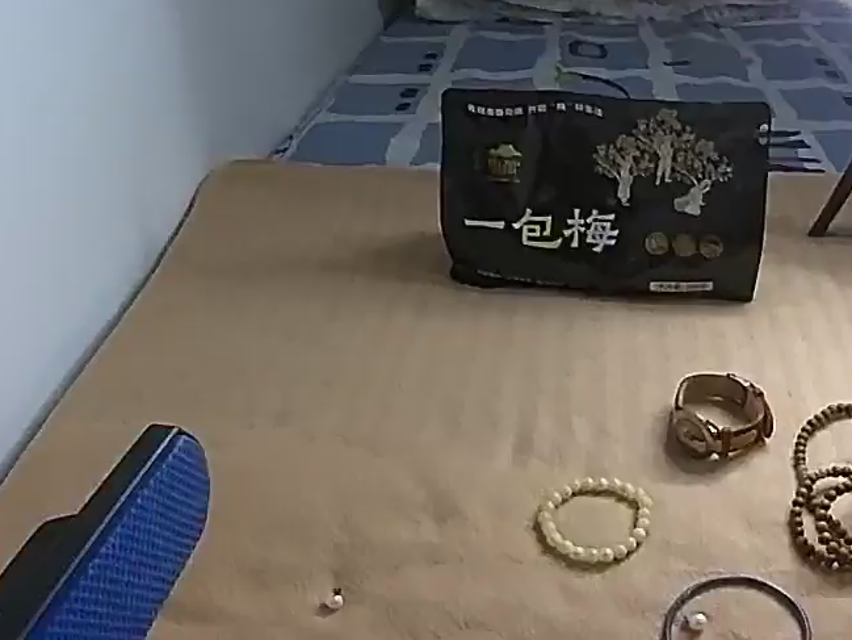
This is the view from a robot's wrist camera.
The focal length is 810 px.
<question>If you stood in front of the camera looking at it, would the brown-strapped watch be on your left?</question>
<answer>Yes</answer>
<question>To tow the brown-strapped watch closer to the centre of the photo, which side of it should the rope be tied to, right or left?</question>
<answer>Left</answer>
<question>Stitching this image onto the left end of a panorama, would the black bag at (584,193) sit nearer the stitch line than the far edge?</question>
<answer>Yes</answer>
